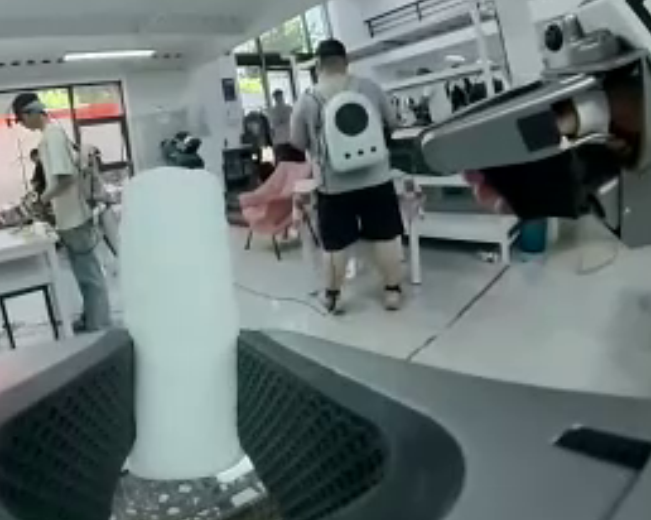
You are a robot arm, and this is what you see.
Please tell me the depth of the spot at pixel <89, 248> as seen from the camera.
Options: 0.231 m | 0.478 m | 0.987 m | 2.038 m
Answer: 2.038 m
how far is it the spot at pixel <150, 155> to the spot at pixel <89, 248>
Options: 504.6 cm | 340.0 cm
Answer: 340.0 cm
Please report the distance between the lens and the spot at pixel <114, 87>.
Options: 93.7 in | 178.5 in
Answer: 178.5 in
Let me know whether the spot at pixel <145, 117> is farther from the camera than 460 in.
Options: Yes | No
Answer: No
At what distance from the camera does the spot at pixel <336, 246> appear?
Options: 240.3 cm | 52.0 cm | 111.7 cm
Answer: 240.3 cm
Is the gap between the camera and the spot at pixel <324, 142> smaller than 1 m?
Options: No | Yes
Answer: No
